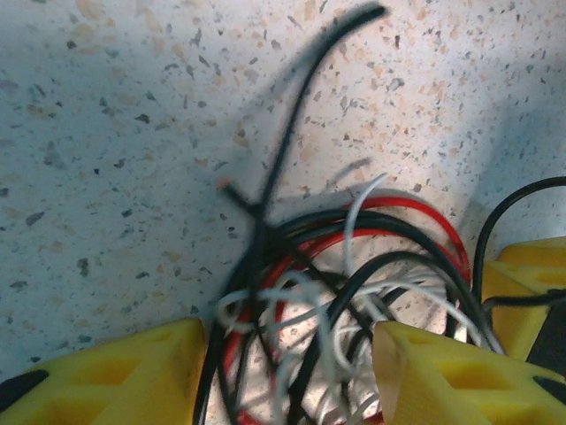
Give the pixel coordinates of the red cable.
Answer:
[417,205]

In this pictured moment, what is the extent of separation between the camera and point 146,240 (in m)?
0.081

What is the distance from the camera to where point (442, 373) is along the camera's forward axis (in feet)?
0.228

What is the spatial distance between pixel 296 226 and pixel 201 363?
0.045 meters

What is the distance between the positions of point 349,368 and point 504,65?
0.408 feet

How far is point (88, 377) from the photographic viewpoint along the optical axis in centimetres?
6.6

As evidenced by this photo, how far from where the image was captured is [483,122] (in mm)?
129

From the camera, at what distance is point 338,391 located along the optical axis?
12.0cm

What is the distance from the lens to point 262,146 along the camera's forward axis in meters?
0.089

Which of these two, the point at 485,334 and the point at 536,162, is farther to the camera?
the point at 536,162

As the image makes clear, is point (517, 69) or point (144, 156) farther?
point (517, 69)

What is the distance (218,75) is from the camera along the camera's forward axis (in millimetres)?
80

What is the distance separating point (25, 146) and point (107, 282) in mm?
33

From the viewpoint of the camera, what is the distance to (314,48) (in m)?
0.090

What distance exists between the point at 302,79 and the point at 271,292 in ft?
0.191

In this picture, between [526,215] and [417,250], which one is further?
[526,215]

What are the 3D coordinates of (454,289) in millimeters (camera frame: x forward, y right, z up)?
(116, 58, -26)

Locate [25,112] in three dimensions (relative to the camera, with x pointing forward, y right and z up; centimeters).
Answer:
(6.5, -4.9, 1.9)
